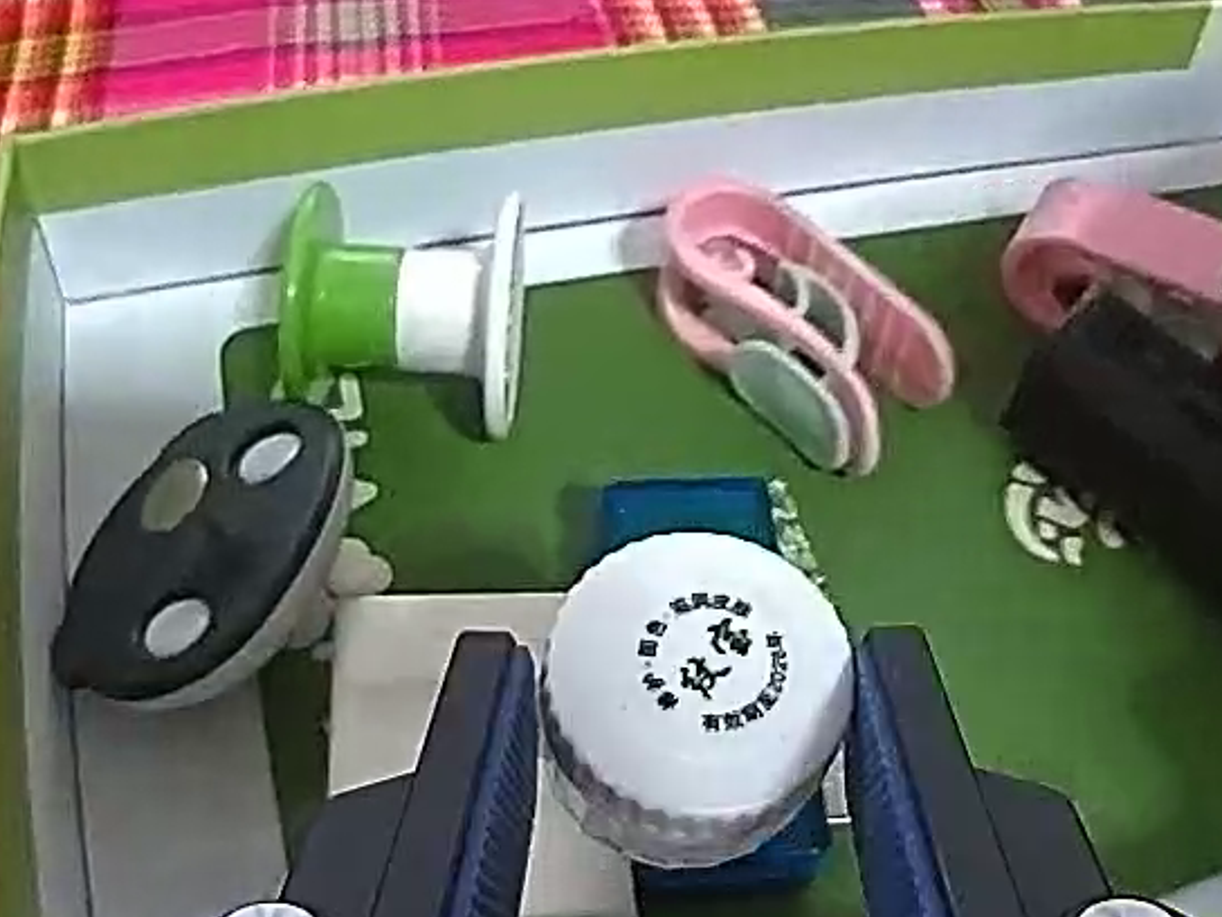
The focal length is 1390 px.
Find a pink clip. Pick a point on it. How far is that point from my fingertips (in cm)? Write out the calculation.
Where the fingertips would meet: pixel (674, 676), depth ≈ 13.1 cm
Pink clip: pixel (737, 241), depth ≈ 21.0 cm
Forward = object depth - fingertip depth = 21.0 - 13.1 = 7.9 cm
Right of the fingertips ≈ 0.9 cm
Down from the fingertips ≈ -4.6 cm
Straight-line distance = √(forward² + right² + down²) = √(7.9² + 0.9² + (-4.6)²) = 9.2 cm
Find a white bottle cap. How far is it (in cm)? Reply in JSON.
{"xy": [699, 677], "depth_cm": 11.2}
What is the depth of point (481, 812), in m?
0.10
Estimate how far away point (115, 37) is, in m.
0.25
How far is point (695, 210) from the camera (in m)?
0.21
